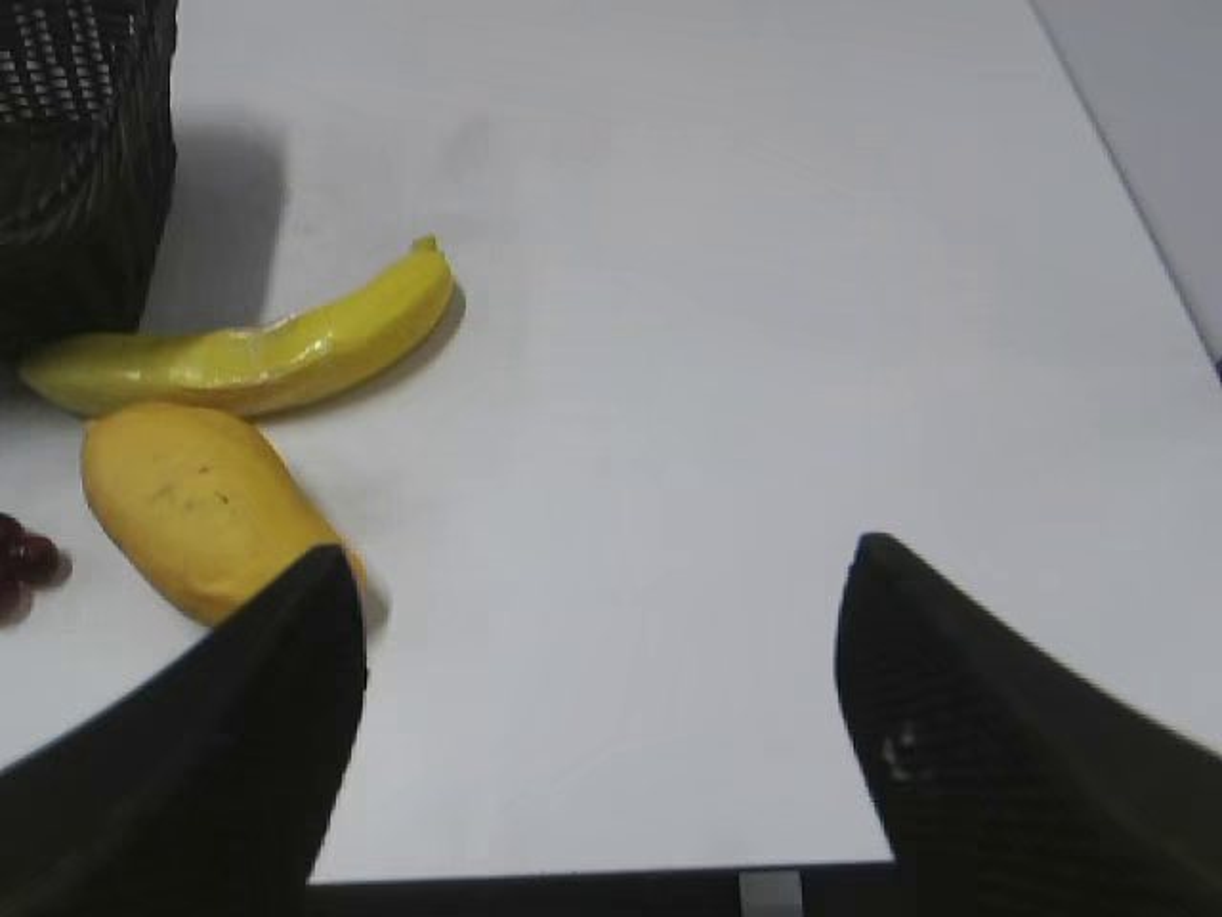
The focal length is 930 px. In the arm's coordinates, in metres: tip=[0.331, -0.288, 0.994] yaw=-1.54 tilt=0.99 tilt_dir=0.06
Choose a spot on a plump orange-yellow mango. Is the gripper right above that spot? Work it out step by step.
Plump orange-yellow mango: at (207, 505)
Going straight down, the gripper lands at: (629, 864)
Offset right in the picture ≈ -0.140 m
Offset up in the picture ≈ 0.107 m
Picture right, in the arm's axes = (cos(yaw), sin(yaw)) = (cos(-1.54), sin(-1.54)) = (0.031, -1.000)
Picture up, in the arm's axes = (-sin(yaw), cos(yaw)) = (1.000, 0.031)
Move = offset right × picture right + offset up × picture up = -0.140 × (0.031, -1.000) + 0.107 × (1.000, 0.031) = (0.103, 0.143) m
New position = tip + move = (0.331, -0.288) + (0.103, 0.143) = (0.434, -0.145) m
Distance to move = √(0.103² + 0.143²) = 0.176 m
Lined up (within 0.02 m)? 0.176 ≥ 0.02, so no
